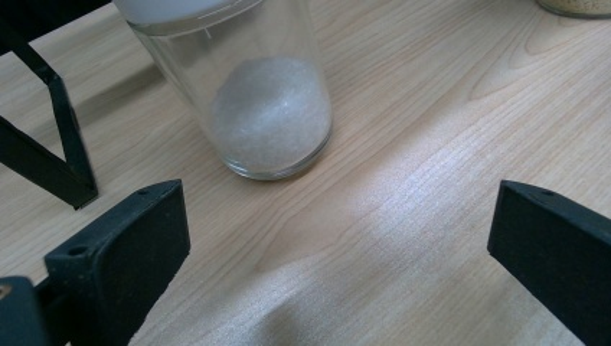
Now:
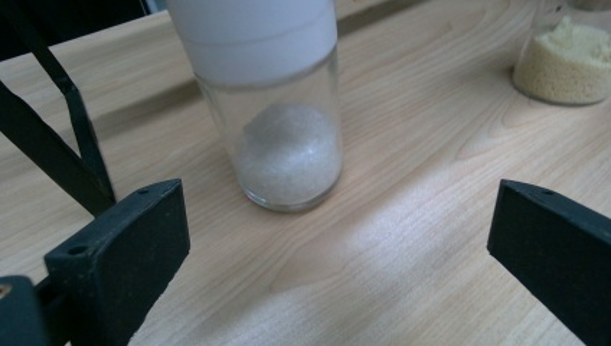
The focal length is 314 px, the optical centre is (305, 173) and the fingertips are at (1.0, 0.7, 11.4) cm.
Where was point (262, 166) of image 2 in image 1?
[233, 129]
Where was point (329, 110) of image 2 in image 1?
[308, 55]
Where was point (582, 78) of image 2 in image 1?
out of view
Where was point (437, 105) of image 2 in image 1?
[444, 41]
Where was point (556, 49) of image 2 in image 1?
out of view
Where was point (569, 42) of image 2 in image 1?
out of view
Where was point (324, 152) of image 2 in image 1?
[304, 103]
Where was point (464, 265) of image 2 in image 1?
[485, 223]
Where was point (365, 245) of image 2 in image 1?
[364, 209]
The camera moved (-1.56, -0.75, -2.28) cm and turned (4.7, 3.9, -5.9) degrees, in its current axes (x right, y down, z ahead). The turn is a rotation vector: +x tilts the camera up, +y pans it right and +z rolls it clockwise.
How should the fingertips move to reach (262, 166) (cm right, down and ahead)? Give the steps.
In image 1: (233, 129)
Lens distortion: small
With the camera's turn undone = (233, 129) rotated by (-4.7, -3.9, 5.9) degrees = (215, 146)
Disparity in x = 215 - 262 = -47 px
Pixels from centre = 215 - 305 = -90 px
Depth = (focal length * move right - pixels from centre * move ahead) / disparity = (314 * (-1.56) - (-90) * (-2.28)) / (-47) = (-489.84 - 205.2) / (-47) = -695.04 / (-47) = 14.8 cm
Right of the camera = (x - centre x) * depth / focal length = (262 - 305) * 14.8 / 314 = -2.0 cm
Down from the camera = (y - centre y) * depth / focal length = (166 - 173) * 14.8 / 314 = -0.3 cm
From the fingertips = (right, down, depth) - fingertips = (-2.0, -0.3, 14.8) - (1.0, 0.7, 11.4) = (-3.0, -1.0, 3.4) cm
Between the fingers? no
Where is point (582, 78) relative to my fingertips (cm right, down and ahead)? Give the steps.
In image 1: out of view, so can't triangulate
Estimated depth ~ 19.3 cm
Right of the camera ~ 17.2 cm
Down from the camera ~ -5.9 cm
From the fingertips = (right, down, depth) - fingertips = (17.2, -5.9, 19.3) - (1.0, 0.7, 11.4) = (16.2, -6.6, 7.9) cm
Between the fingers? no
